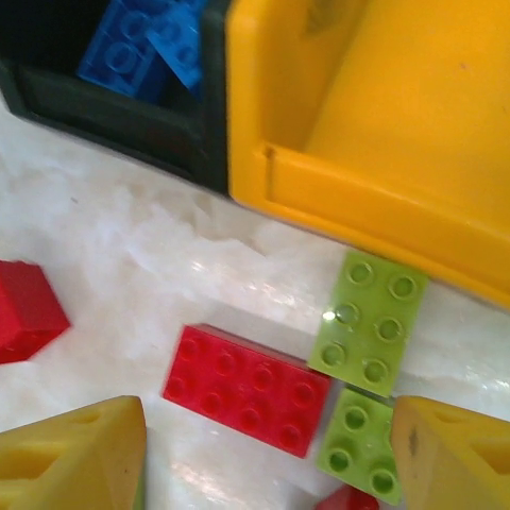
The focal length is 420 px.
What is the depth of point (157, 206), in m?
0.204
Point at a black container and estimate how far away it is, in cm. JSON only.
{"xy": [35, 41], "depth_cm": 18.3}
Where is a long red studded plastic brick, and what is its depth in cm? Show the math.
Location: (252, 388)
Endpoints: (176, 355), (320, 417)
Span in the image = sqrt((320 - 176)^2 + (417 - 355)^2) = 157 px
Real span ≈ 6.3 cm
Depth = focal length * real span / span in the image = 420 * 6.3 / 157 = 16.9 cm
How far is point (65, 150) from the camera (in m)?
0.222
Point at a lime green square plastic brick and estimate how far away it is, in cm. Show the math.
Location: (370, 313)
Endpoints: (327, 308), (408, 336)
Span in the image = sqrt((408 - 327)^2 + (336 - 308)^2) = 86 px
Real span ≈ 3.1 cm
Depth = focal length * real span / span in the image = 420 * 3.1 / 86 = 15.1 cm
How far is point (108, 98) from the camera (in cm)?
16.5
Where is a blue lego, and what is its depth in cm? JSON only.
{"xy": [120, 63], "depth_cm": 19.0}
